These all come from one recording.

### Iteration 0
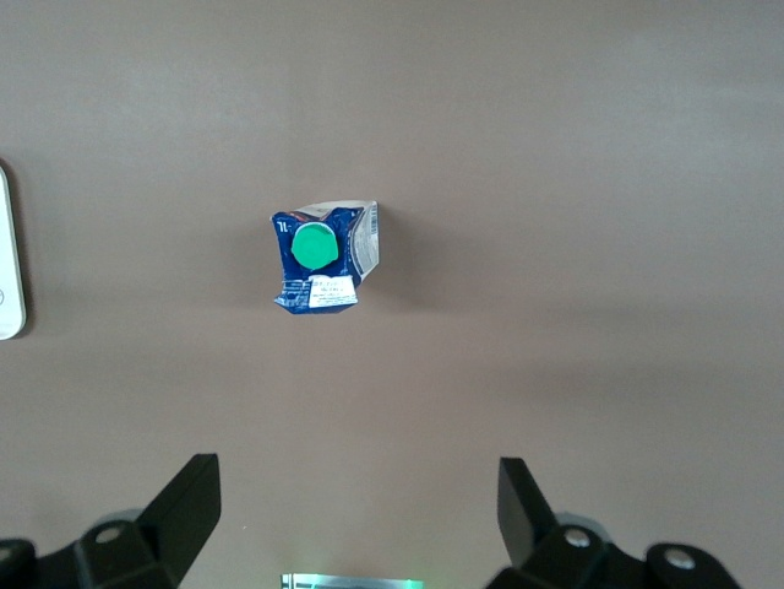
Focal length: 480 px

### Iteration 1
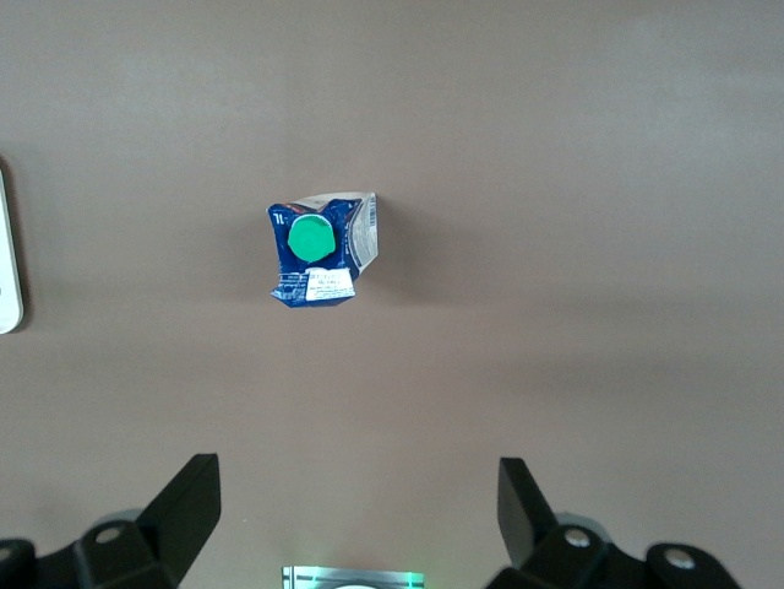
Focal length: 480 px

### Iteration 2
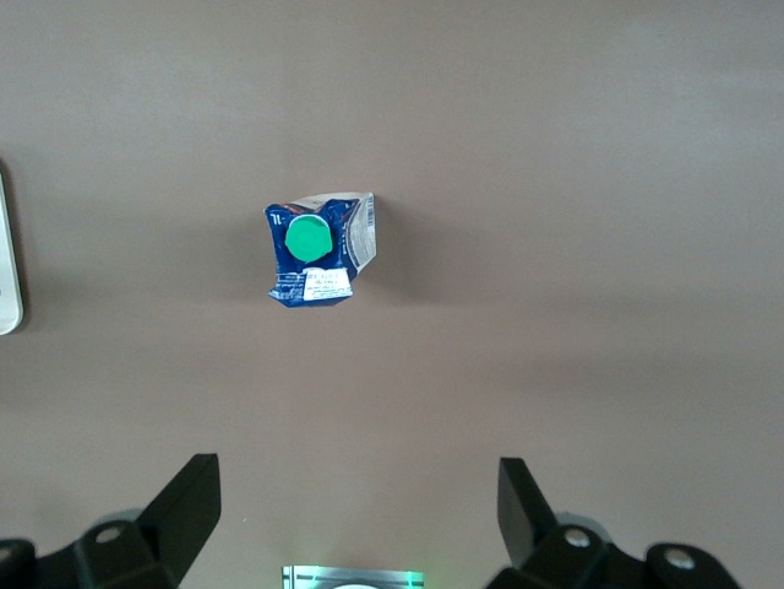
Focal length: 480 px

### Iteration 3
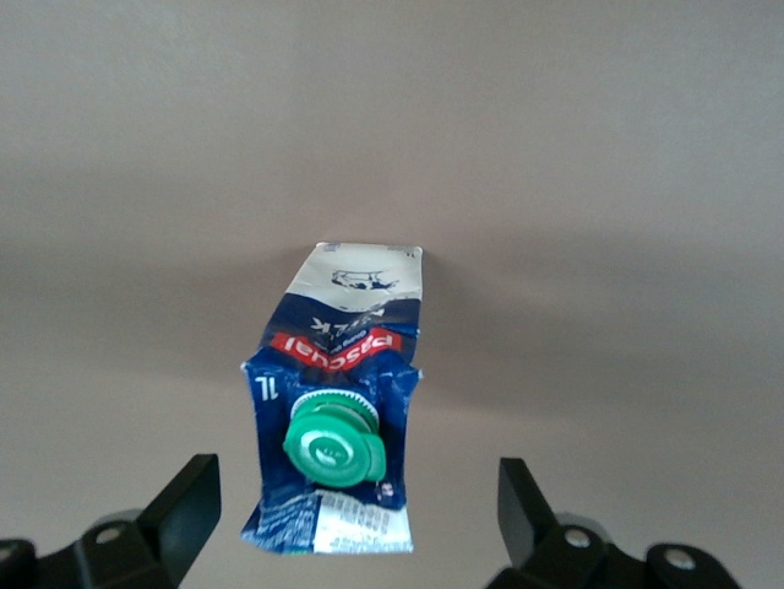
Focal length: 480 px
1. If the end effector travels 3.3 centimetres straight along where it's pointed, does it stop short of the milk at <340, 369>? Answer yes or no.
no
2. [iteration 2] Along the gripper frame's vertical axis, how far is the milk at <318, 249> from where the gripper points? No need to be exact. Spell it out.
seven centimetres up
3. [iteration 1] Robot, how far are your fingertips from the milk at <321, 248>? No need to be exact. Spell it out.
twenty centimetres
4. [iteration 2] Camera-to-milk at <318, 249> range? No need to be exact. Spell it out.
thirty-four centimetres
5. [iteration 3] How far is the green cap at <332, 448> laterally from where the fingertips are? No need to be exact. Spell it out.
one centimetre to the left
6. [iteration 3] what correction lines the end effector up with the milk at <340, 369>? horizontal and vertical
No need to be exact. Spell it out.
one centimetre to the left, then three centimetres up
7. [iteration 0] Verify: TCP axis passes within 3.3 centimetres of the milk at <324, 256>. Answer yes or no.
no
